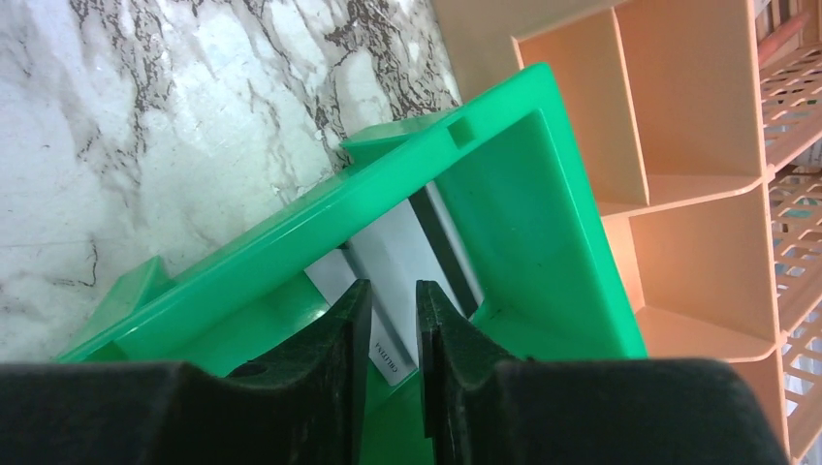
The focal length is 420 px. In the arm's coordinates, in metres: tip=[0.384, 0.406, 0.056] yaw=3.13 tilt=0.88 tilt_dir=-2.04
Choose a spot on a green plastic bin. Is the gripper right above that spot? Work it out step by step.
Green plastic bin: pixel (206, 317)
Spot straight below the gripper: (361, 271)
Gap right in the image ≈ -0.062 m
Gap up in the image ≈ 0.009 m (measured parallel to the ground, though from here the point appears below the landing spot)
Image right, in the arm's axes = (cos(yaw), sin(yaw)) = (cos(3.13), sin(3.13)) = (-1.000, 0.012)
Image up, in the arm's axes = (-sin(yaw), cos(yaw)) = (-0.012, -1.000)
Move = gap right * image right + gap up * image up = -0.062 * (-1.000, 0.012) + 0.009 * (-0.012, -1.000) = (0.062, -0.010) m
Goal = tip + move = (0.384, 0.406) + (0.062, -0.010) = (0.446, 0.396) m
Length of the move = sqrt(0.062^2 + (-0.010)^2) = 0.063 m
Lined up (within 0.02 m)? 0.063 >= 0.02, so no
